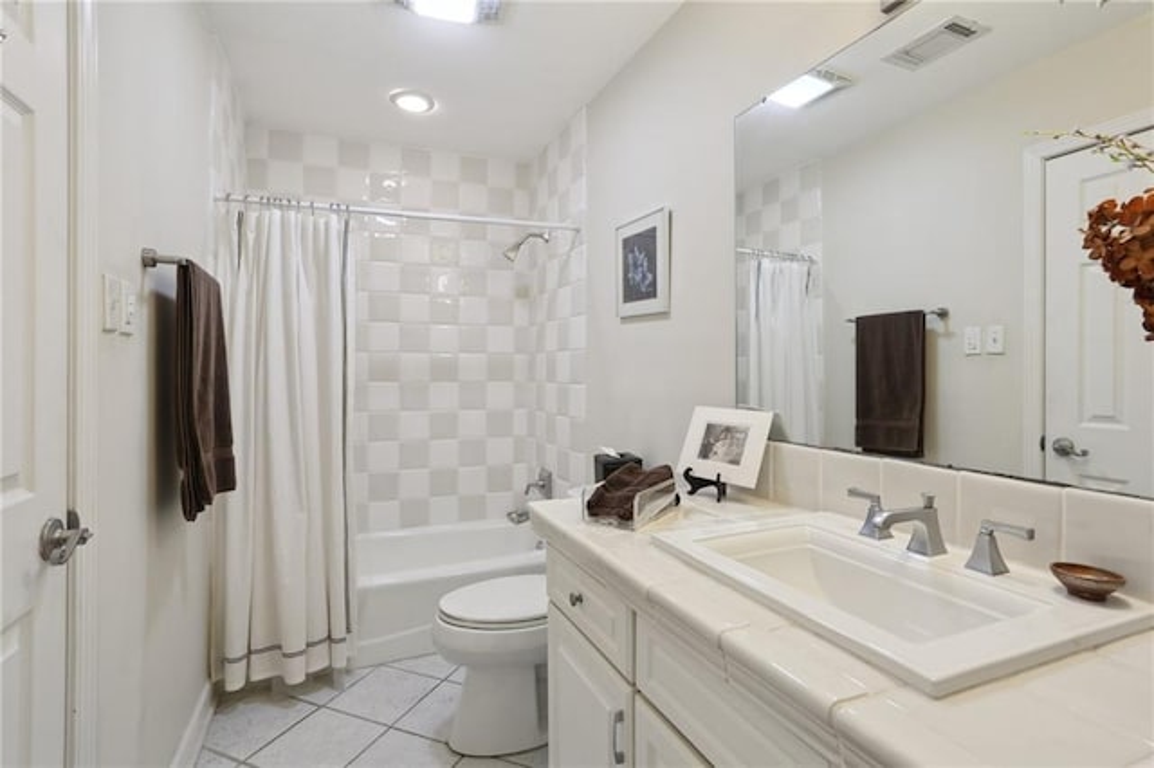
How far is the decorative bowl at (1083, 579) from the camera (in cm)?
76.7
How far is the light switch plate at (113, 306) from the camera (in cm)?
109.3
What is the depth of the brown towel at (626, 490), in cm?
133.4
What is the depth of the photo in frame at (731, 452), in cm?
152.1
